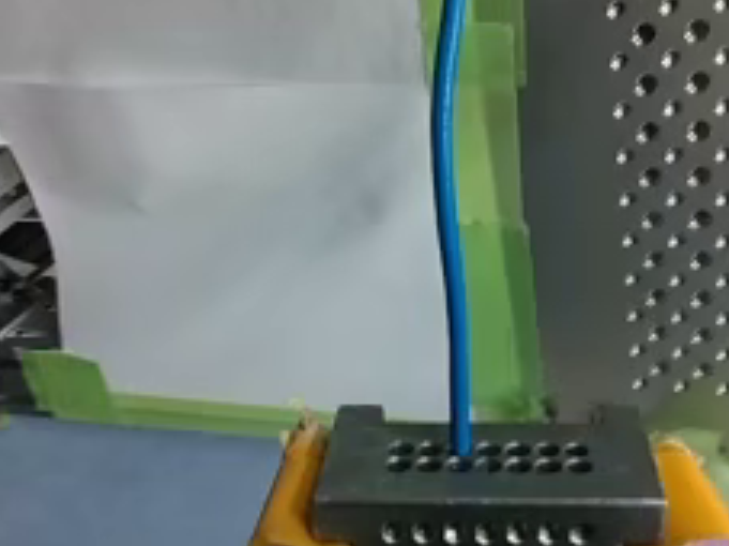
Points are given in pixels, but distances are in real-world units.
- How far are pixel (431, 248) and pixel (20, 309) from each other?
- About 31.9 centimeters apart.
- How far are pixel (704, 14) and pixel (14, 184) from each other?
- About 40.0 centimeters apart.
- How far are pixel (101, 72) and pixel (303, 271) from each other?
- About 13.4 centimeters apart.
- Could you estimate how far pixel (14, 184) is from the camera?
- About 58.4 centimeters from the camera.
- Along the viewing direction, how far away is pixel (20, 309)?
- I'd estimate 65.4 centimeters.
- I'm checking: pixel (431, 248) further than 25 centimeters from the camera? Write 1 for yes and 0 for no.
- 1
